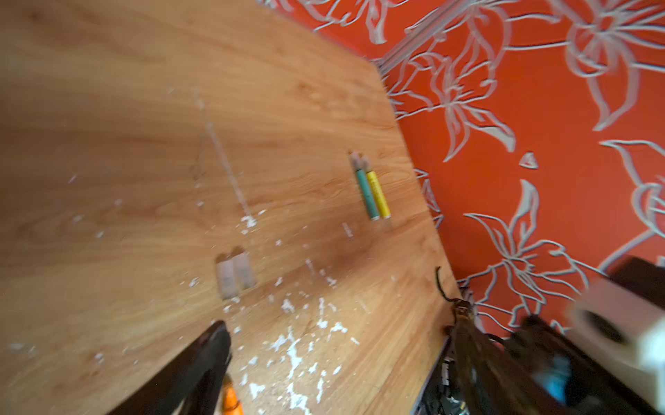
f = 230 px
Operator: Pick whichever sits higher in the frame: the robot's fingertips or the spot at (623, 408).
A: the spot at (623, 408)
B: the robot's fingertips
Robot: B
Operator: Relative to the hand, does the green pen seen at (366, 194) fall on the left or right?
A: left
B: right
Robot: B
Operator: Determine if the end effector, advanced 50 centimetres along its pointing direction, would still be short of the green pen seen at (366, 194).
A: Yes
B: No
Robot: B
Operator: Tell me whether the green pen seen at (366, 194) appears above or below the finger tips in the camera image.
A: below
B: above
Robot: B
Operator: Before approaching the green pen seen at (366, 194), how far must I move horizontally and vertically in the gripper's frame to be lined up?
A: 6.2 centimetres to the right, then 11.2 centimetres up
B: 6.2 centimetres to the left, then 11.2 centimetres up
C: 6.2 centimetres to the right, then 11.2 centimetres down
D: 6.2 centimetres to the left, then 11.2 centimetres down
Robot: C
